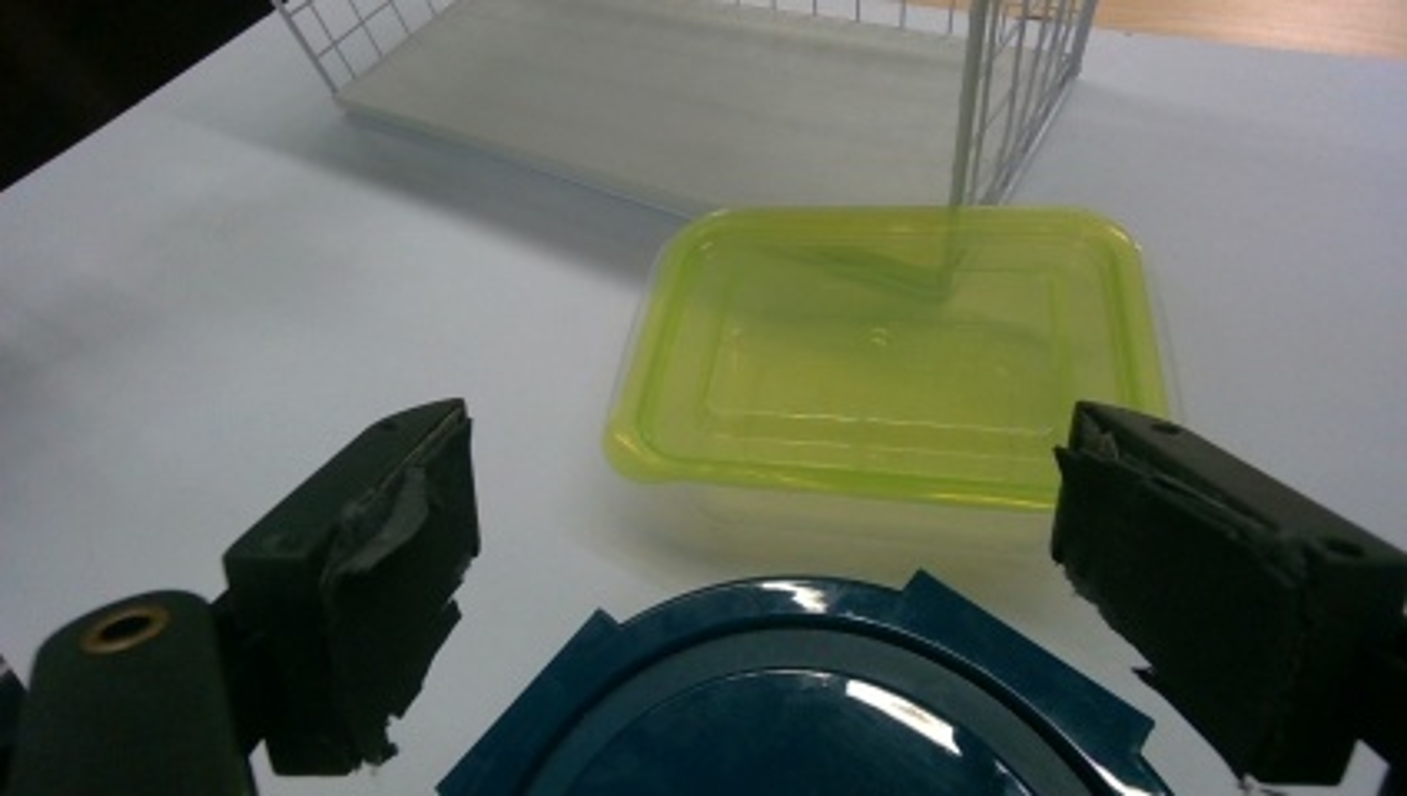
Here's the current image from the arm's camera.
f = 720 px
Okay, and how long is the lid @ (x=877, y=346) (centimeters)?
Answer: Roughly 15.3 centimetres.
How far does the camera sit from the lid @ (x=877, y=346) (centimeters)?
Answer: Depth: 22.5 centimetres.
